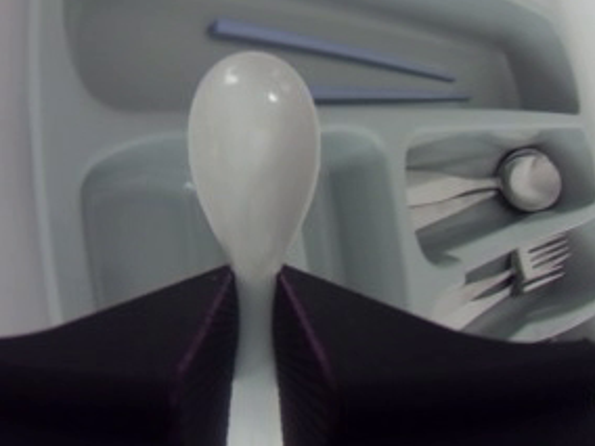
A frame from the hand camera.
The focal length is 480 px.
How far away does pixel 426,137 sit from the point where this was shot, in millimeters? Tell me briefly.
About 188mm from the camera.
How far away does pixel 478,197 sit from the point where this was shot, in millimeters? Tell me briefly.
About 288mm from the camera.
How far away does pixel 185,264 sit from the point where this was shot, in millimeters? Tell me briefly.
About 162mm from the camera.
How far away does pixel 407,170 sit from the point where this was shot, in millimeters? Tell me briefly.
About 243mm from the camera.
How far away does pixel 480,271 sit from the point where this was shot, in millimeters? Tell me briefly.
About 270mm from the camera.
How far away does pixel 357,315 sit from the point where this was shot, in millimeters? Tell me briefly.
About 68mm from the camera.
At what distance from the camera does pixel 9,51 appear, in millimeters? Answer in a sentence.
Its depth is about 133mm.
